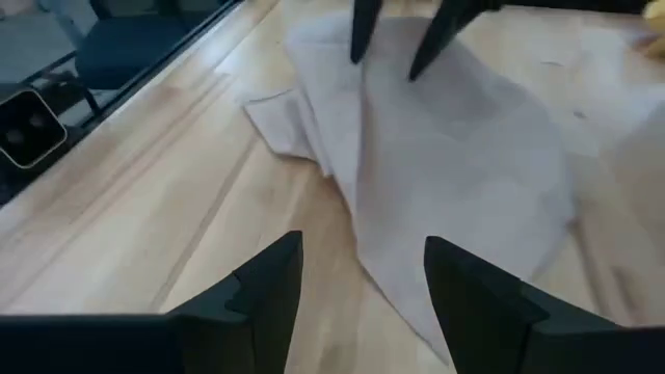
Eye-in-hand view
> Tell me if the spot at pixel [396, 246] is beyond 300 mm from the camera.
A: Yes B: No
B
> Is the towel located at [456, 145] further back in the scene than the spot at pixel [71, 328]?
A: No B: Yes
B
> What distance is the spot at pixel [195, 237] from the camera at?
A: 205 mm B: 58 mm C: 109 mm
A
> I want to know how far the spot at pixel [180, 96] is from the camera.
A: 205 mm B: 484 mm C: 315 mm D: 744 mm
C
> what is distance of the spot at pixel [449, 328] to the camera
A: 87 mm B: 159 mm
A
> How far from the camera would you say the spot at pixel [141, 63] is?
A: 1058 mm B: 1941 mm
A
> What is the Euclidean distance between the spot at pixel [141, 63] and the towel located at [456, 145]?
A: 4064 mm B: 2144 mm C: 1131 mm
C
> distance from camera to the spot at pixel [206, 226]?
A: 71 mm B: 211 mm C: 41 mm D: 123 mm
B
